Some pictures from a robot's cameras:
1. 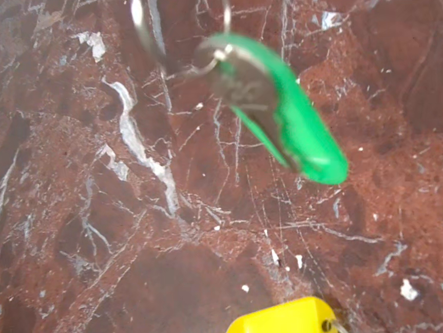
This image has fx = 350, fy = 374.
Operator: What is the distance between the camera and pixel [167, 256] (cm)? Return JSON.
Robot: {"result_cm": 17.3}
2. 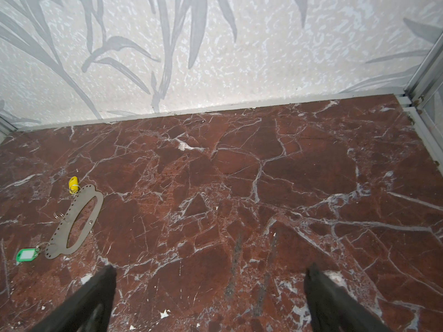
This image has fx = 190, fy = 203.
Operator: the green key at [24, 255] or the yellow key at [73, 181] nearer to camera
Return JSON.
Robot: {"result": "green key"}
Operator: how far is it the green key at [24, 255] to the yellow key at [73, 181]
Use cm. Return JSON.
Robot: {"result_cm": 15.9}
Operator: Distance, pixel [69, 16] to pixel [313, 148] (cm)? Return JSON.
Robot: {"result_cm": 54.9}
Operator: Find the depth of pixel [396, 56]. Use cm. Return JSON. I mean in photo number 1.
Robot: {"result_cm": 13.9}
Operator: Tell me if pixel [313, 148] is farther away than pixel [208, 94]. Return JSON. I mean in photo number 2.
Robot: {"result": false}
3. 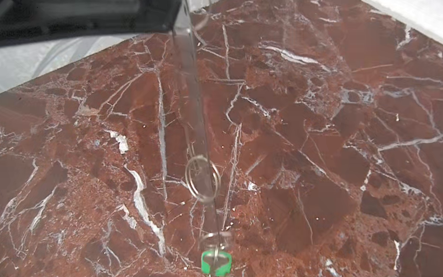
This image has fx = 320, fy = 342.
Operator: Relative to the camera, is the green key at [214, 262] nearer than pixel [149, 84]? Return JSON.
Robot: {"result": true}
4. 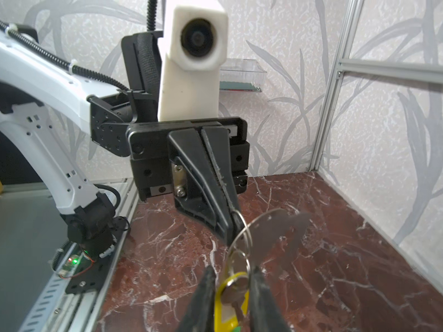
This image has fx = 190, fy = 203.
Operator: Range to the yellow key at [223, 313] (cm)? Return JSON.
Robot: {"result_cm": 7.5}
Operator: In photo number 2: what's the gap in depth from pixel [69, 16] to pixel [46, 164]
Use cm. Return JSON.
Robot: {"result_cm": 11.6}
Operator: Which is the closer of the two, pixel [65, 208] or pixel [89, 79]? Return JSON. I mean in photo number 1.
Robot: {"result": "pixel [65, 208]"}
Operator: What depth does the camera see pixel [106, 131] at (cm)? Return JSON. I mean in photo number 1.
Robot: {"result_cm": 24.1}
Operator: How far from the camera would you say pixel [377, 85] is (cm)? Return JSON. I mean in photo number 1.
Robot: {"result_cm": 13.9}
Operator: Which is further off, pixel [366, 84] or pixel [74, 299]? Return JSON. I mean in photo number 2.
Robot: {"result": "pixel [366, 84]"}
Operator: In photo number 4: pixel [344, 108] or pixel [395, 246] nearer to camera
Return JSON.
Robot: {"result": "pixel [395, 246]"}
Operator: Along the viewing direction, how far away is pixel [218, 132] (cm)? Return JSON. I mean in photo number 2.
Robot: {"result_cm": 43.2}
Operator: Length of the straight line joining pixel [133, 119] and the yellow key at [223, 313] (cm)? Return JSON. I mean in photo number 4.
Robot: {"result_cm": 21.1}
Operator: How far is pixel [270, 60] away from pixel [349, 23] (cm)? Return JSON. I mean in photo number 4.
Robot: {"result_cm": 26.7}
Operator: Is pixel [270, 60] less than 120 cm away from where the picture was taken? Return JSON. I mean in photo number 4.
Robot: {"result": true}
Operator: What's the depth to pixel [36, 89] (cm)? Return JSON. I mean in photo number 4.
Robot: {"result_cm": 25.3}
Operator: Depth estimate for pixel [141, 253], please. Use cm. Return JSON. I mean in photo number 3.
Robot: {"result_cm": 33.5}
